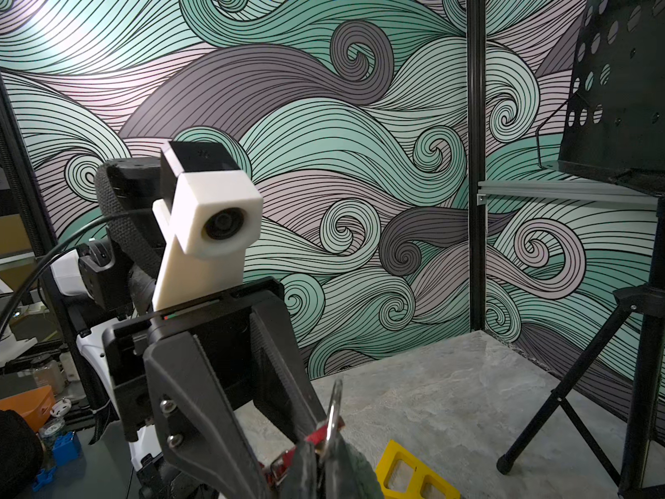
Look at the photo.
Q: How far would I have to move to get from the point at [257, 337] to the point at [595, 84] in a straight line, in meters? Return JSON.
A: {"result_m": 0.517}
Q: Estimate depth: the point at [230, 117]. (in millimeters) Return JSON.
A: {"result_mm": 593}
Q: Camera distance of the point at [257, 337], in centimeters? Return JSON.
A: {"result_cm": 14.8}
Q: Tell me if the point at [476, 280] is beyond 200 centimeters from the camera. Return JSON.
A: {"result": false}
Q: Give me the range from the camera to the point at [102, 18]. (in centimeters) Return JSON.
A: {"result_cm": 49.0}
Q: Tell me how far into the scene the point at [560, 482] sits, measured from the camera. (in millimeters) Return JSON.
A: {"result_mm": 459}
